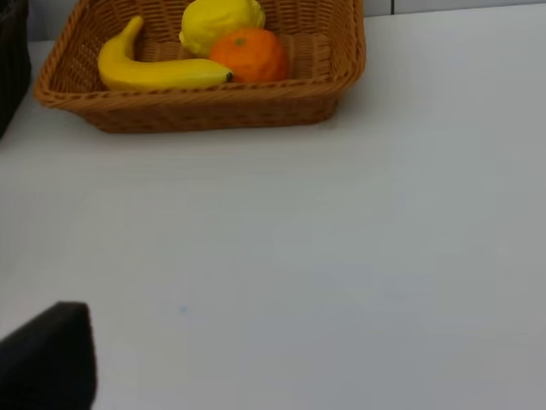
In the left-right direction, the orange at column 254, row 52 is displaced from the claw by 2.1 in left.
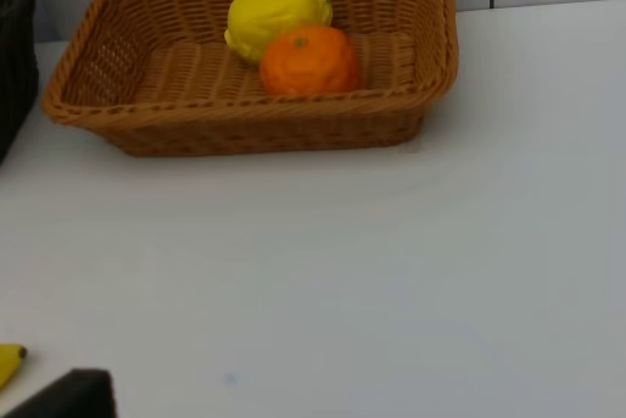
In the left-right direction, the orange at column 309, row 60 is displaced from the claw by 2.4 in left.
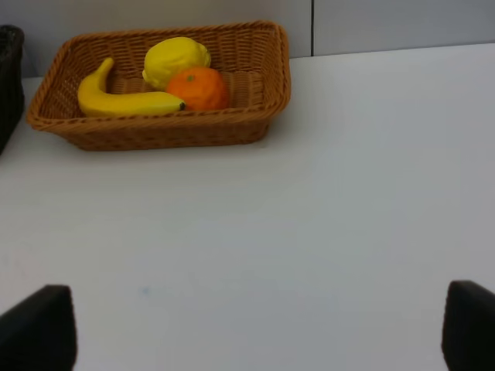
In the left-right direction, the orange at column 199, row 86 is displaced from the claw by 2.2 in left.
